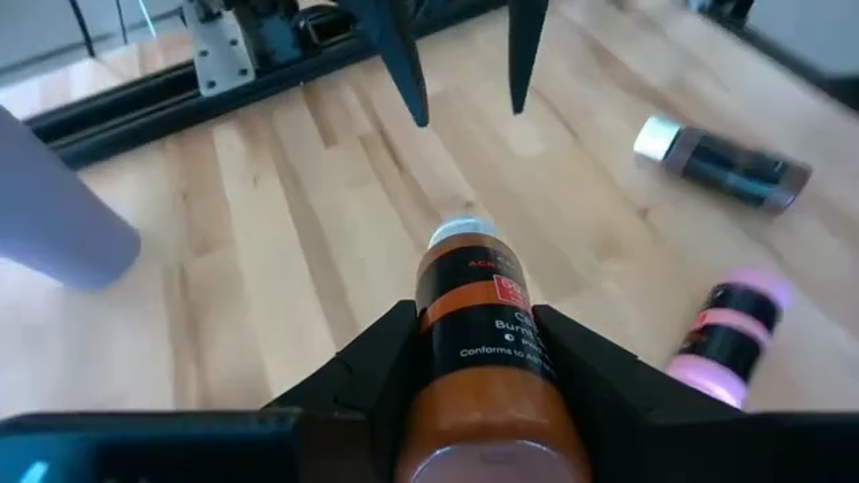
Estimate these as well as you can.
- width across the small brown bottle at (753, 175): 0.030 meters
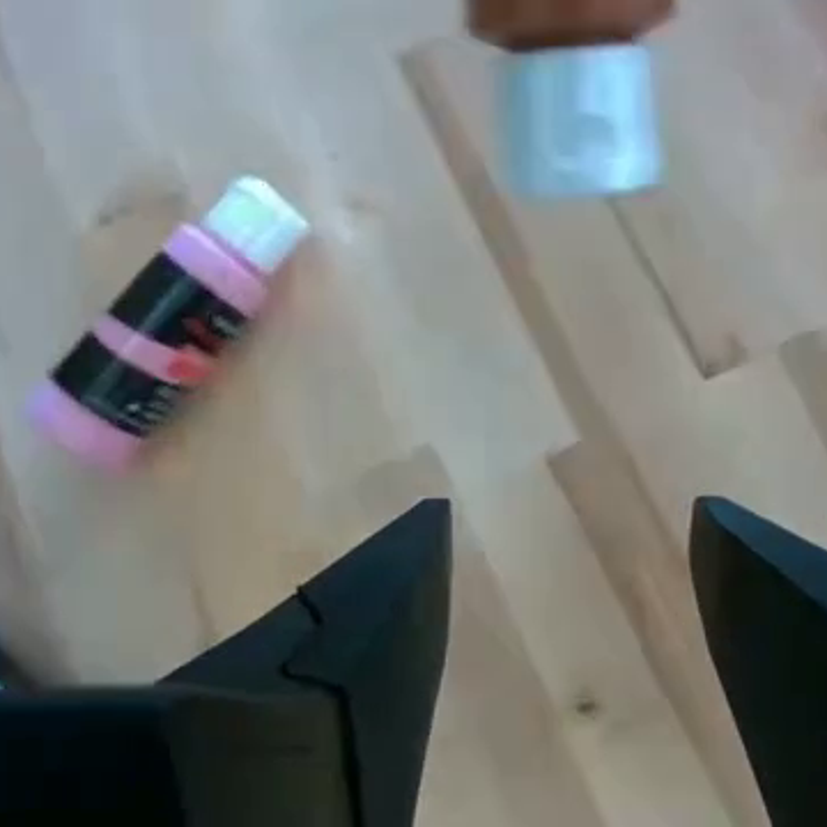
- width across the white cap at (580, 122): 0.025 meters
